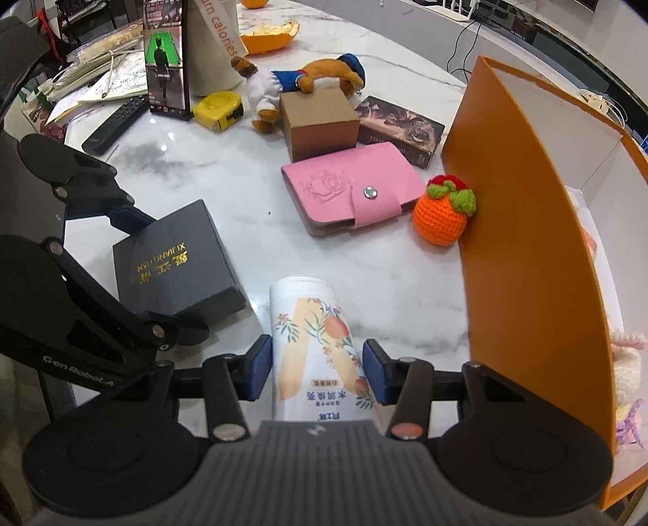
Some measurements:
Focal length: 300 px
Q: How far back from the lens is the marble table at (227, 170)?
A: 25.6 cm.
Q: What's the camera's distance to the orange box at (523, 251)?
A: 13.7 cm.
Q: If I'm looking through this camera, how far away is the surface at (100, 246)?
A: 21.9 cm.
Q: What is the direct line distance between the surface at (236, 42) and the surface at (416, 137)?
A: 21.3 cm.
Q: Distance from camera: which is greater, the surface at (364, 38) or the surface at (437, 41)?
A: The surface at (437, 41).
